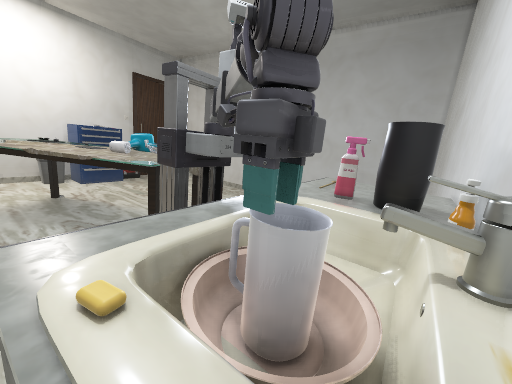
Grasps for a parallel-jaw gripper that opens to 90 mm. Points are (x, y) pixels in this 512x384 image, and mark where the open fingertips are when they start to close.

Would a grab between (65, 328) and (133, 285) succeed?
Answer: Yes

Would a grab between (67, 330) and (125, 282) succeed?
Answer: Yes

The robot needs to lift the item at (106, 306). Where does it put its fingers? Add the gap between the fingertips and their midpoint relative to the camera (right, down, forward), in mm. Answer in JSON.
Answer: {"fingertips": [[74, 319], [123, 288]], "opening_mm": 48, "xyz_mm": [-153, 109, 222]}

